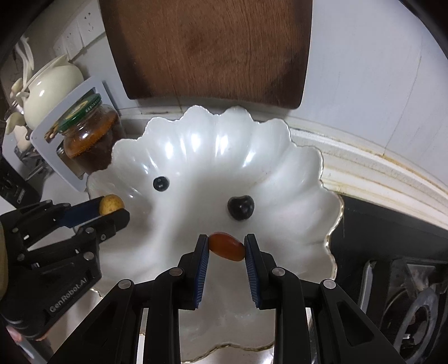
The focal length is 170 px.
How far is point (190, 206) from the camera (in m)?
0.21
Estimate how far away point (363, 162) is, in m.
0.20
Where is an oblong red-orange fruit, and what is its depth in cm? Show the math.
Location: (226, 246)
Endpoints: (221, 257), (232, 236)
Apparent span = √((232 - 221)² + (257 - 236)²) = 24 px
Physical span ≈ 1.6 cm
Depth = focal length × physical span / apparent span = 170 × 1.6 / 24 = 11.3 cm
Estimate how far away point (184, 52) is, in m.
0.14
